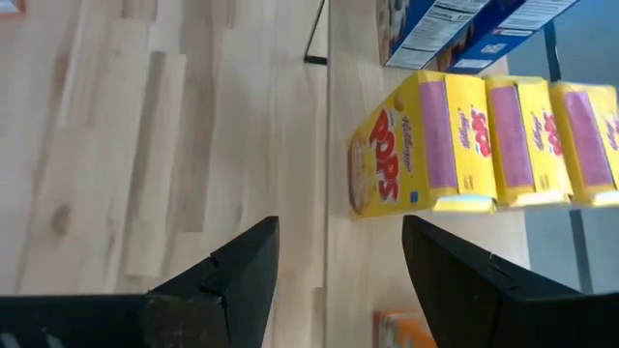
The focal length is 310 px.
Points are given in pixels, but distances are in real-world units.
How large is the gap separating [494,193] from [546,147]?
4.3cm

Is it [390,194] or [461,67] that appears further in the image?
[461,67]

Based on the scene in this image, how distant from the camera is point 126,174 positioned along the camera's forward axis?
0.368m

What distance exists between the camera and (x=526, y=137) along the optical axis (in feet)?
0.530

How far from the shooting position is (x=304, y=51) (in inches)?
17.78

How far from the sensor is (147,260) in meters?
0.356

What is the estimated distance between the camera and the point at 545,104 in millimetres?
169

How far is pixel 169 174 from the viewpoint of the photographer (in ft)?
1.244

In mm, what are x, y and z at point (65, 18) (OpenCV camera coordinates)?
(-314, -195, 388)

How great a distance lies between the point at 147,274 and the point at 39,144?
0.194 meters

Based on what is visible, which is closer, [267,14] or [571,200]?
[571,200]

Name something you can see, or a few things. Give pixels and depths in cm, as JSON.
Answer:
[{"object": "yellow boxes", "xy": [503, 140], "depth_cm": 16.0}]

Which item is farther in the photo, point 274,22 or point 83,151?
point 274,22

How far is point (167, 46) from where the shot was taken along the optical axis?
41.0 centimetres

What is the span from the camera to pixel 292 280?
38.6cm

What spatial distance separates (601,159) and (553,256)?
1.447 m

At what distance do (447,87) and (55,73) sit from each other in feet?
1.456

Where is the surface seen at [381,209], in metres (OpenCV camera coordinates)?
(0.043, 0.023, 0.203)
